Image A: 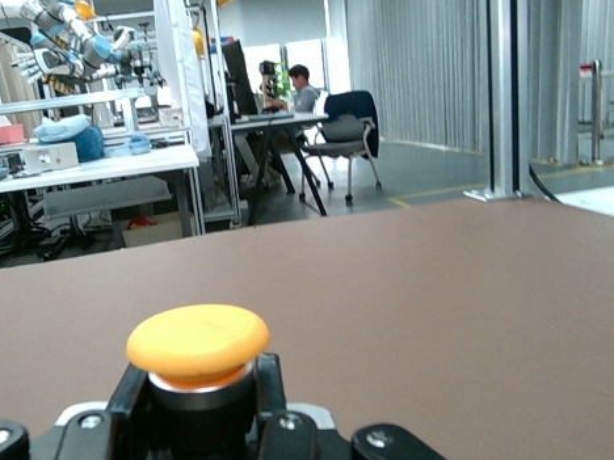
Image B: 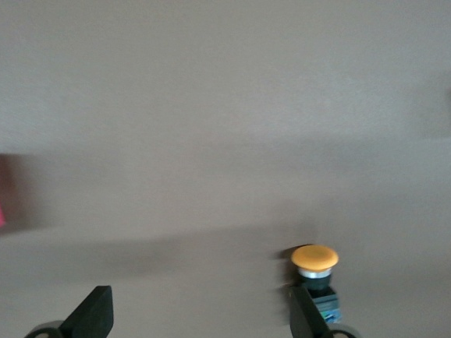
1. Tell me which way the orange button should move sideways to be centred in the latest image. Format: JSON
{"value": "left"}
